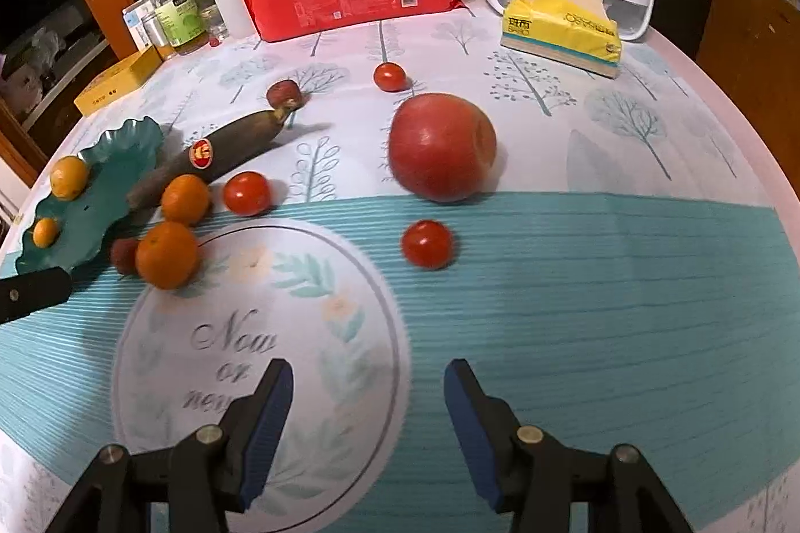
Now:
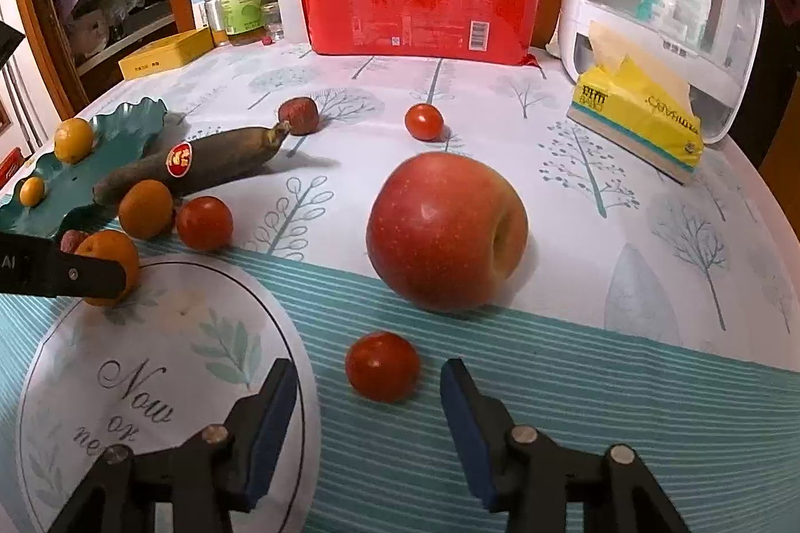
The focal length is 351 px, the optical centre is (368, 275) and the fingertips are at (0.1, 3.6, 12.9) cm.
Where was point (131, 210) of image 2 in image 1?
[176, 202]
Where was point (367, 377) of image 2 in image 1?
[421, 252]
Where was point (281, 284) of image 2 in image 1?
[327, 219]
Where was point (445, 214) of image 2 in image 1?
[440, 133]
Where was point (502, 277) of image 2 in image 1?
[487, 166]
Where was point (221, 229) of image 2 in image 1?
[265, 193]
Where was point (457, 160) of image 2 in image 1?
[436, 96]
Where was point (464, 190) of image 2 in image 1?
[448, 115]
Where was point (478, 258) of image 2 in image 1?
[470, 158]
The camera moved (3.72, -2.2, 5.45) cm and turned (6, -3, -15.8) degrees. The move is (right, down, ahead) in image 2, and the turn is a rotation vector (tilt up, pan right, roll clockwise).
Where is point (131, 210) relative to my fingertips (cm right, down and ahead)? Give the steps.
Match in image 1: (176, 202)
Lens distortion: too large to triangulate
Depth ≈ 17.7 cm
Right of the camera ≈ -14.5 cm
Down from the camera ≈ -4.0 cm
From the fingertips = (right, down, depth) - fingertips = (-14.5, -4.0, 17.7) - (0.1, 3.6, 12.9) = (-14.6, -7.6, 4.8) cm
Between the fingers? no
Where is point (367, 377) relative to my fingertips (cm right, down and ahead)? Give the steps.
Match in image 1: (421, 252)
Lens distortion: small
Without the rotation = (421, 252) rotated by (-6, 3, 15.8) degrees = (439, 306)
Shift in x = 439 - 367 = 72 px
Pixels from centre = 439 - 368 = 71 px
Depth = (focal length * move right - pixels from centre * move ahead) / shift = (351 * 3.72 - 71 * 5.45) / 72 = (1305.72 - 386.95) / 72 = 918.77 / 72 = 12.8 cm
Right of the camera ≈ 0.0 cm
Down from the camera ≈ 3.9 cm
From the fingertips = (right, down, depth) - fingertips = (0.0, 3.9, 12.8) - (0.1, 3.6, 12.9) = (-0.1, 0.3, -0.1) cm
Between the fingers? yes
